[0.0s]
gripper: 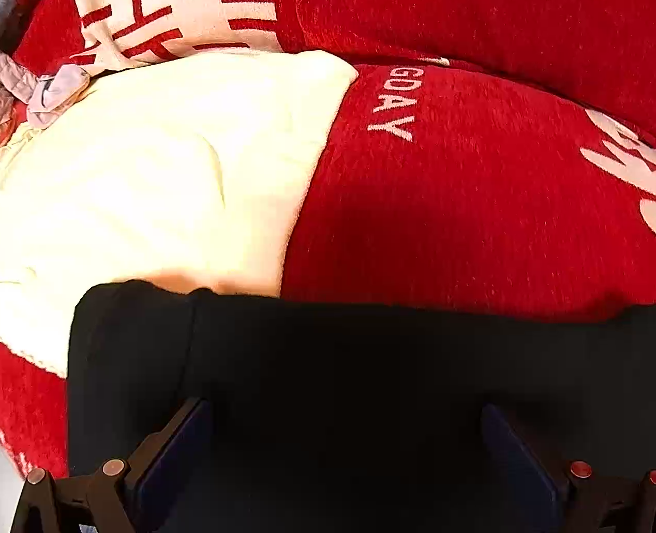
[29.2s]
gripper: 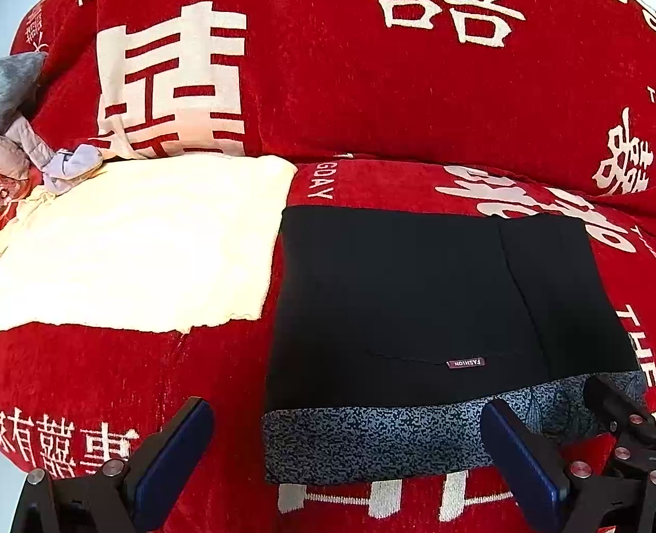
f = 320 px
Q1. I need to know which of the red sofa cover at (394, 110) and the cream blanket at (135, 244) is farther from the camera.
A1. The red sofa cover

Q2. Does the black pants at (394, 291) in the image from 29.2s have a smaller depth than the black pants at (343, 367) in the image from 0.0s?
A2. No

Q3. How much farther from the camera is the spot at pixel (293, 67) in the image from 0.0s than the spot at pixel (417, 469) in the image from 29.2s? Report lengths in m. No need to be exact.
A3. 0.15 m

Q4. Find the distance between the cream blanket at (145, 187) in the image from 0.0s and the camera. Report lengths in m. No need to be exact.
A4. About 0.21 m

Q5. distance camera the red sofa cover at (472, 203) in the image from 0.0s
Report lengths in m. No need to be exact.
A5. About 0.17 m

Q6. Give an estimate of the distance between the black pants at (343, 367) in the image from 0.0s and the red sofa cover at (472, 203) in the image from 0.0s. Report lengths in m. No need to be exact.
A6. About 0.12 m

